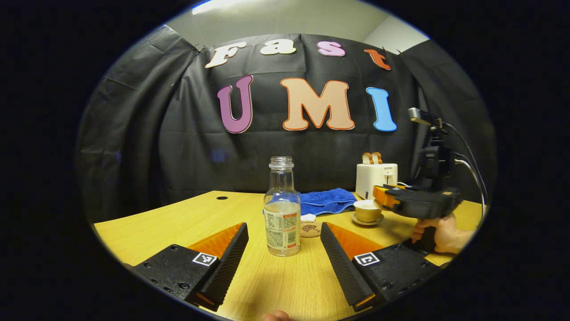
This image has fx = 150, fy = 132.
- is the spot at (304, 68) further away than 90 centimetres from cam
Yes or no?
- no
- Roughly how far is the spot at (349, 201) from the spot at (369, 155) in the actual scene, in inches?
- approximately 9 inches
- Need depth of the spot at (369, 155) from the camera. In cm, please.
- approximately 50 centimetres
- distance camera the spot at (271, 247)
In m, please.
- approximately 0.20 metres
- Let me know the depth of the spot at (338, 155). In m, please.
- approximately 0.65 metres
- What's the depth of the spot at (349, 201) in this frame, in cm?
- approximately 40 centimetres
